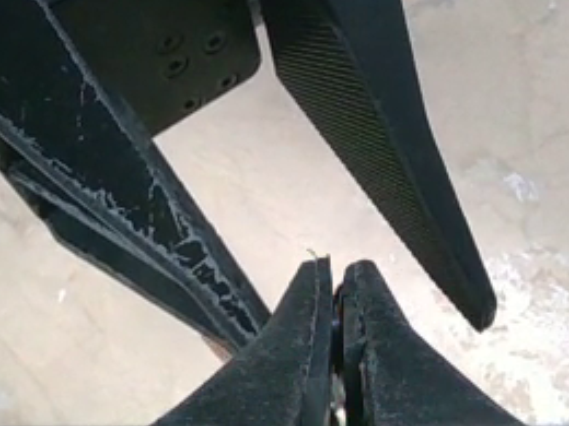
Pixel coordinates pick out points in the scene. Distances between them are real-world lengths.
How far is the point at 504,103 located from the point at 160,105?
37.5cm

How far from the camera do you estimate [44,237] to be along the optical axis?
22.57 inches

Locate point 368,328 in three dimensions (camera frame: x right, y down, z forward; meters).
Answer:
(0.011, 0.015, 0.110)

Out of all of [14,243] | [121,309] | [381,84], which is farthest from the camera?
[14,243]

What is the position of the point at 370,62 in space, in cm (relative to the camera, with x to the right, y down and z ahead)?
(1.5, -2.6, 14.5)

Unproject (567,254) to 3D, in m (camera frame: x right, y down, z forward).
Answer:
(0.152, 0.022, 0.452)

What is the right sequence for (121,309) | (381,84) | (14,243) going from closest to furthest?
(381,84)
(121,309)
(14,243)

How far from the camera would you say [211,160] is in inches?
22.39

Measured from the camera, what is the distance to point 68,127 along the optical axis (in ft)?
0.43

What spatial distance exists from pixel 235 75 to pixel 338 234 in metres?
0.32

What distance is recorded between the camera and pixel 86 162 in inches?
5.28

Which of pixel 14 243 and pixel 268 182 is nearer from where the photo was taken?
pixel 268 182

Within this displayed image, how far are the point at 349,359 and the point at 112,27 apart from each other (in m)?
0.09

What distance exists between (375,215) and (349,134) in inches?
13.49

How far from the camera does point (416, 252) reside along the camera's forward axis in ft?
0.55

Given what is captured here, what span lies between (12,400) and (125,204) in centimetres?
41.0

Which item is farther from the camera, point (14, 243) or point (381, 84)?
point (14, 243)

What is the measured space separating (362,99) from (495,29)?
0.44 meters

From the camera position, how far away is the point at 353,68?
0.475 ft

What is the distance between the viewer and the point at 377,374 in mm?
94

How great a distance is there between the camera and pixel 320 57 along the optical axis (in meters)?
0.15

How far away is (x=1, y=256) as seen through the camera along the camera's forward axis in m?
0.58
